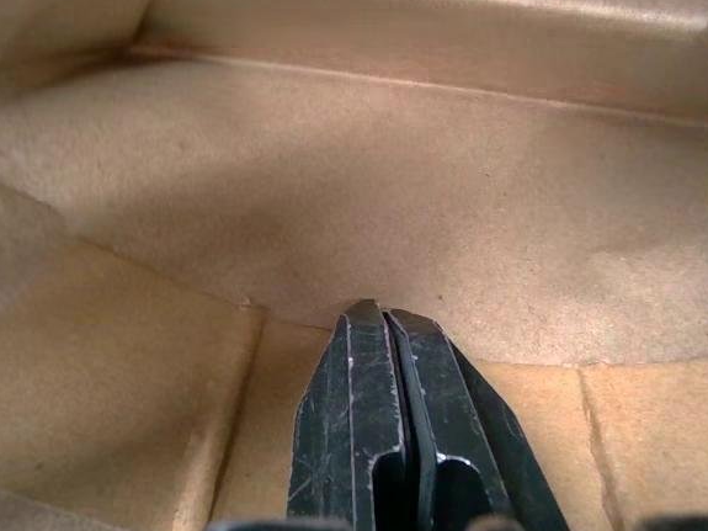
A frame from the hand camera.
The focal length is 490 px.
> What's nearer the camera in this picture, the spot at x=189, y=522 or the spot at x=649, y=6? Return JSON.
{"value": "spot at x=189, y=522"}
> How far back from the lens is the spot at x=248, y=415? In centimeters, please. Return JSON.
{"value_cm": 9.0}
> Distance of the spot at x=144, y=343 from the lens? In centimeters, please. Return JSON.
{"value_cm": 9.5}
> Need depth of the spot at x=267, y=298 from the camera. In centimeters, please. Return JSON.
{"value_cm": 10.5}
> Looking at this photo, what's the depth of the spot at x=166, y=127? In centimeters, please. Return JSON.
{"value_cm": 11.3}
